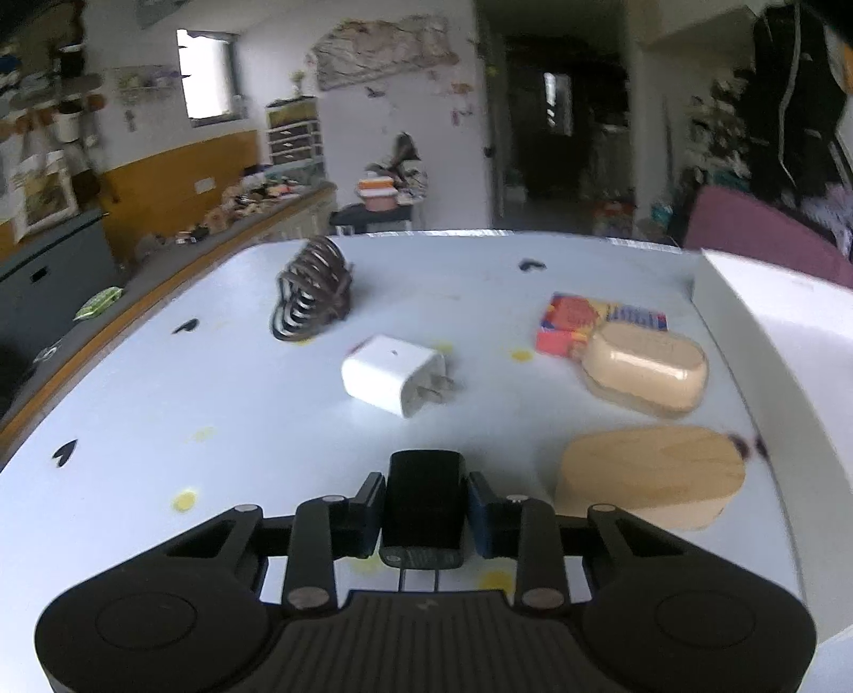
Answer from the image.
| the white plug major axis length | 6 cm |
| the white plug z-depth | 20 cm |
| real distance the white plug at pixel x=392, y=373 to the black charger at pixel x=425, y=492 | 8 cm |
